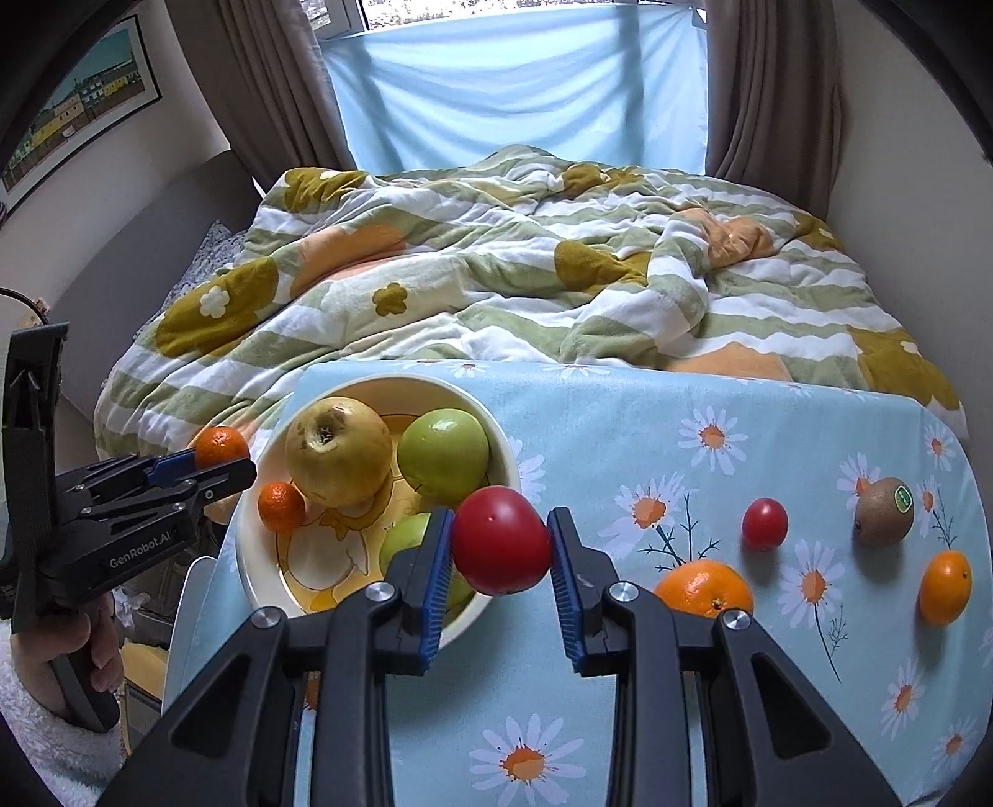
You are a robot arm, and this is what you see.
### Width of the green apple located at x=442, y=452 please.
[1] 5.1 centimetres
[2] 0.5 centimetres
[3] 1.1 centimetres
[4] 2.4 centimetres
[1] 5.1 centimetres

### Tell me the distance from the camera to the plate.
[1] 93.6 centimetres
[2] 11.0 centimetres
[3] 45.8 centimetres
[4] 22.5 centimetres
[4] 22.5 centimetres

